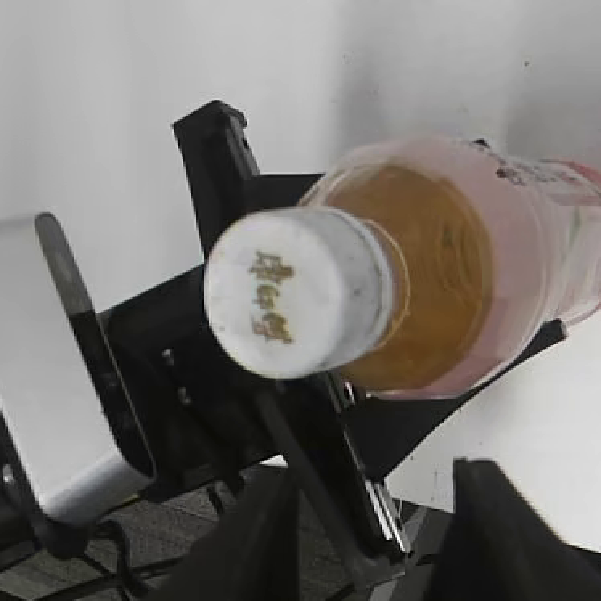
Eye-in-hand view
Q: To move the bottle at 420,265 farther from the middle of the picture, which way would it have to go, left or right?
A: right
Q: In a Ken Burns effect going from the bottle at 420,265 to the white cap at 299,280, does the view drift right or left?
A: left
